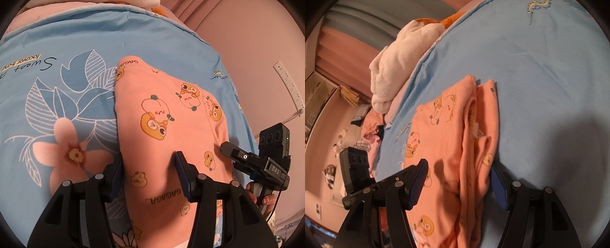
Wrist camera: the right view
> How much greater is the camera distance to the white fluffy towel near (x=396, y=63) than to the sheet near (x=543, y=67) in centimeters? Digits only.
27.0
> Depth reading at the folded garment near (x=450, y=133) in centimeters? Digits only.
11.6
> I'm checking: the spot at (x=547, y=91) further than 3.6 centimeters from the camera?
Yes.
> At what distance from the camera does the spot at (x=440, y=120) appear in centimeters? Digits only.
15.8
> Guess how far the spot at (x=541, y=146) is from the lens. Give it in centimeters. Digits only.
7.7
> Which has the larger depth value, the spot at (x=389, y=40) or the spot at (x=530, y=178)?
spot at (x=389, y=40)
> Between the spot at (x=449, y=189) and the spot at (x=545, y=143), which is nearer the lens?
spot at (x=545, y=143)
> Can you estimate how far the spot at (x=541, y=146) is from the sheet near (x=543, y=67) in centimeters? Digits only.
9.4
